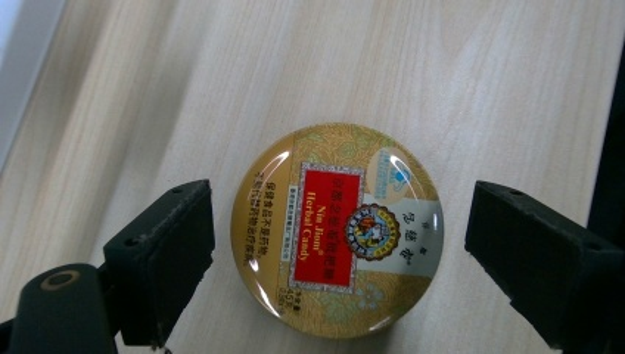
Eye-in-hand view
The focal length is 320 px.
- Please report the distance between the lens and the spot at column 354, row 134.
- Maybe 108 mm.
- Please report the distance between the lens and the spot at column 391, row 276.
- Maybe 104 mm.
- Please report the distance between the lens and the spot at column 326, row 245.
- Maybe 105 mm.
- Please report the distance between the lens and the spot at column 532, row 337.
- Maybe 126 mm.
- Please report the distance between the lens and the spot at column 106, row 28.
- Maybe 136 mm.
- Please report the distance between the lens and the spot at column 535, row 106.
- Maybe 133 mm.
